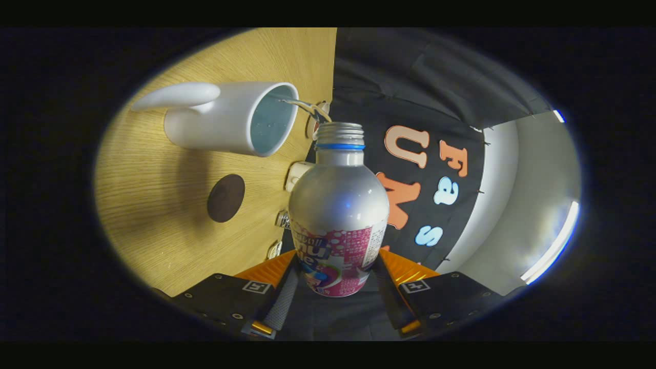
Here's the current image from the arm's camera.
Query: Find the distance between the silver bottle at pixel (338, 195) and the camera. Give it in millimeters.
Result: Maybe 88 millimeters.
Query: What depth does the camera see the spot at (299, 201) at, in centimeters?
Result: Depth: 9.5 centimeters.
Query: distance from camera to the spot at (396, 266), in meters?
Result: I'd estimate 0.102 meters.
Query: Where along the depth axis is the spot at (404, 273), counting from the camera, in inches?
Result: I'd say 3.5 inches.
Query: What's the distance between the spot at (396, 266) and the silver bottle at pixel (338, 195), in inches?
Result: Just about 3.0 inches.
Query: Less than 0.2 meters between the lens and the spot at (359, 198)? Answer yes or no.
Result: Yes
